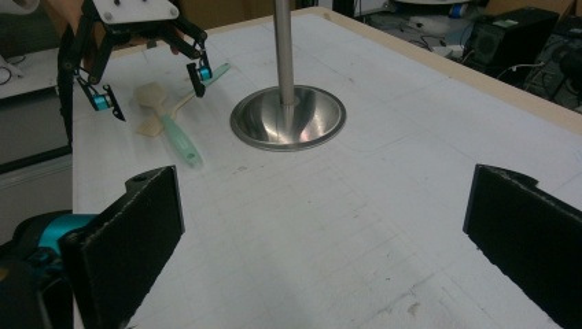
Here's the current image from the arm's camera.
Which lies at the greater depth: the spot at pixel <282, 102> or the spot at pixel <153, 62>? spot at pixel <153, 62>
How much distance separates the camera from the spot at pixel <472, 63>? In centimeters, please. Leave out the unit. 146.9
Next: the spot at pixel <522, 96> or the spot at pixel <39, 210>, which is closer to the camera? spot at pixel <522, 96>
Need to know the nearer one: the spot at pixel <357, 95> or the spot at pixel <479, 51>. spot at pixel <357, 95>
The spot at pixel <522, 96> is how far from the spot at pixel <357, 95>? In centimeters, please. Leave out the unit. 21.6
